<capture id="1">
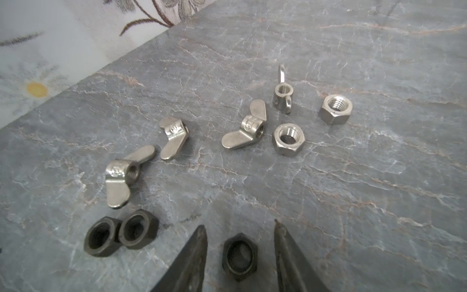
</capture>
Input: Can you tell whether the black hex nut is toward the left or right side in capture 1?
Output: Left.
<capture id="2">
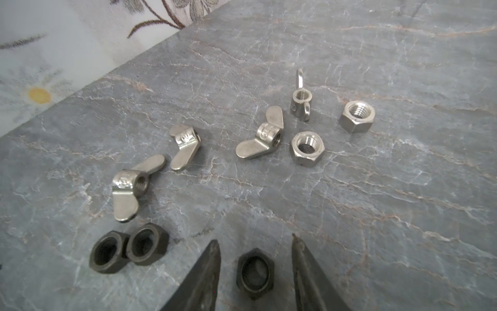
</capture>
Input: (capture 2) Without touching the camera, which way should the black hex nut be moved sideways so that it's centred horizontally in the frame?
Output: Right.
